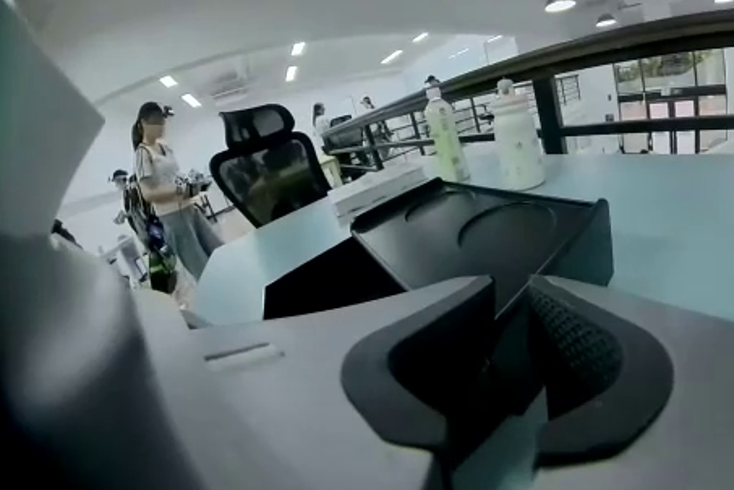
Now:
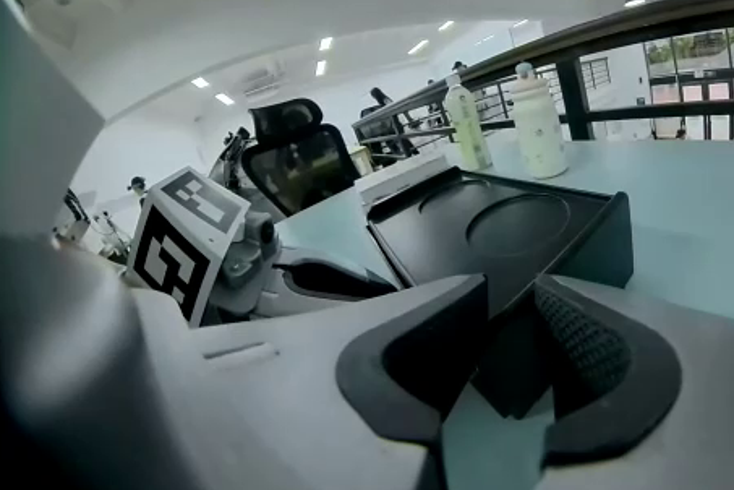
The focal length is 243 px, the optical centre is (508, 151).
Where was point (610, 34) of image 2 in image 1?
[587, 54]
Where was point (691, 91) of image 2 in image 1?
[657, 108]
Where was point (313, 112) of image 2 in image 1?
[285, 119]
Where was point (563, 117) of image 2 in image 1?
[539, 131]
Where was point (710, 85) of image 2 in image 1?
[676, 102]
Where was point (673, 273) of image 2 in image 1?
[649, 272]
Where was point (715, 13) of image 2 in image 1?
[688, 37]
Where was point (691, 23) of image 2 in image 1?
[664, 45]
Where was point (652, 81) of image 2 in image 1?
[620, 99]
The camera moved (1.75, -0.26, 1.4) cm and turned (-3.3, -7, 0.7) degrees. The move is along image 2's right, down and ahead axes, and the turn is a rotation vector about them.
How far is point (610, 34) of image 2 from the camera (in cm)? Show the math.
In image 1: (587, 54)
Lens distortion: too large to triangulate
Depth by eye ≈ 50.5 cm
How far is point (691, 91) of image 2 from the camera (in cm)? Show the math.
In image 1: (657, 108)
Lens distortion: too large to triangulate
Depth by eye ≈ 509.8 cm
